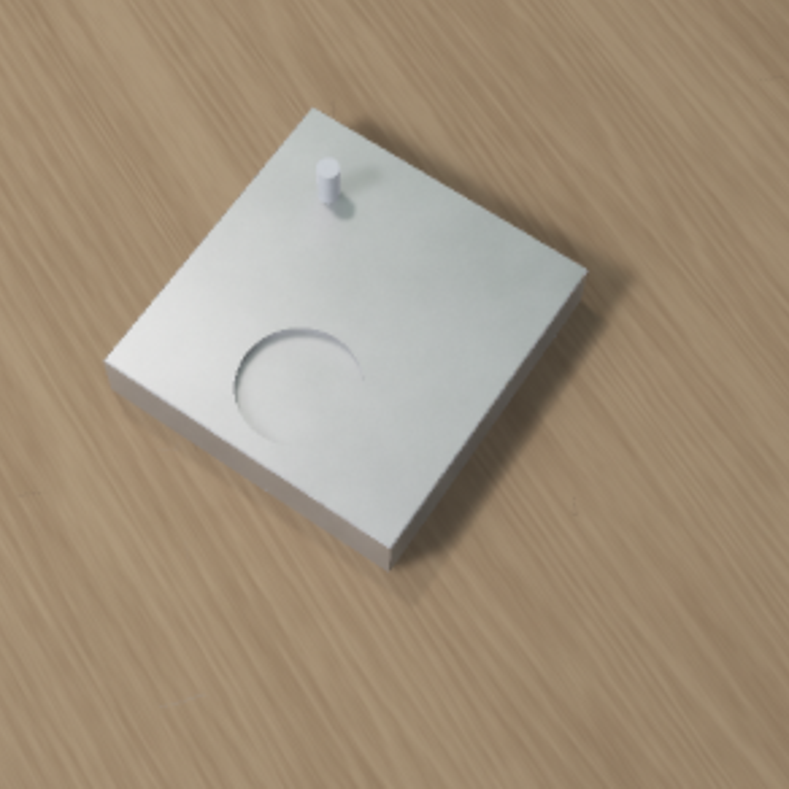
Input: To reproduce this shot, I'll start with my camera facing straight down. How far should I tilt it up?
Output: 23°
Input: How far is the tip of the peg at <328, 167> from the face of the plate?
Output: 1.6 centimetres
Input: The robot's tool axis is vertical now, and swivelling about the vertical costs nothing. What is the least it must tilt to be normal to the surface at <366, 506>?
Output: 0°
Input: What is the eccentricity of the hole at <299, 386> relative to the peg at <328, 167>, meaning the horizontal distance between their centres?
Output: 6.6 centimetres
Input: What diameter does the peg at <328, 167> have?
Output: 0.7 centimetres
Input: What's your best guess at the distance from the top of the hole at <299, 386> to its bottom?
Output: 0.4 centimetres
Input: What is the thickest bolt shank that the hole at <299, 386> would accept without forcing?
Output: 3.9 centimetres
